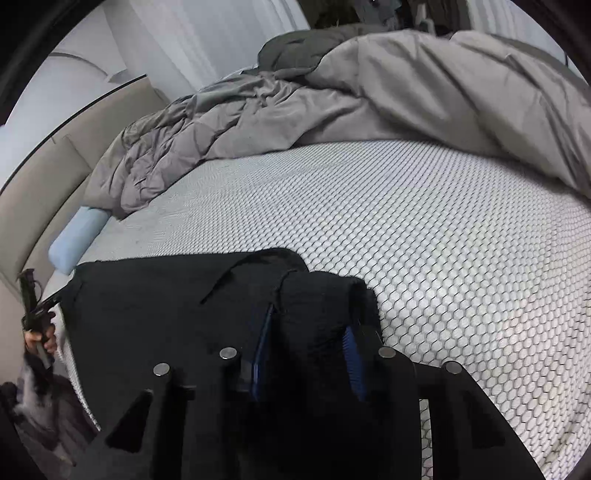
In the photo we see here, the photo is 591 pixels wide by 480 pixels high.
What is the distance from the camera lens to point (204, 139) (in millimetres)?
582

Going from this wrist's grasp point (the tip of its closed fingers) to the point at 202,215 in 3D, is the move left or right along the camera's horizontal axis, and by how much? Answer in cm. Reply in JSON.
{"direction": "left", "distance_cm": 18.5}

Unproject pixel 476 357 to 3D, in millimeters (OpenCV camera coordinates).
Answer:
(123, 77, 114)

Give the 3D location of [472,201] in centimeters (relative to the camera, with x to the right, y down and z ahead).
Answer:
(19.0, -5.3, 20.1)

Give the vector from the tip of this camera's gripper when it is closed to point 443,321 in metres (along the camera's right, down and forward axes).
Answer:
(0.104, 0.018, 0.014)

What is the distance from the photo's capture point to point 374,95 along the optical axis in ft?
0.980

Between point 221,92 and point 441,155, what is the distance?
0.625 metres

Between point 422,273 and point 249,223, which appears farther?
point 249,223

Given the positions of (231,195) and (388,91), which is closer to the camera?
(388,91)

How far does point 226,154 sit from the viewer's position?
0.549 meters

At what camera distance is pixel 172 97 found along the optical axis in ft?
4.573

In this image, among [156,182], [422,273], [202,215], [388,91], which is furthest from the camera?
[156,182]

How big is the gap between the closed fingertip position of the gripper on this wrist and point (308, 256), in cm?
10.8

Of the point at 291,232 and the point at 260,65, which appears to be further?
the point at 260,65

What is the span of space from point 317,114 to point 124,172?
812mm

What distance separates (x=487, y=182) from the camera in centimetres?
21.0

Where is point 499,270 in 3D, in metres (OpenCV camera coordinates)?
(0.172, 0.019, 0.144)

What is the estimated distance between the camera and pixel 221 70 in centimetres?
127.5

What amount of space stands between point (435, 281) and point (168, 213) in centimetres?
54.3

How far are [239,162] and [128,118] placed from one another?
1.552m

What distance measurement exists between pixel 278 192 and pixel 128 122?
174.5 cm

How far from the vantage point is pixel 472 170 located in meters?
0.232

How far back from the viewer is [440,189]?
231 millimetres

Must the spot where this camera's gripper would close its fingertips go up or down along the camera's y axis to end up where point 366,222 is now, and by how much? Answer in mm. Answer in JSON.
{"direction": "up", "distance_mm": 65}

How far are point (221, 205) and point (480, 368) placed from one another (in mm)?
414

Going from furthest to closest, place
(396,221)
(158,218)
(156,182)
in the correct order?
(156,182) > (158,218) > (396,221)

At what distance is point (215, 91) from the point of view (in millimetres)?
554
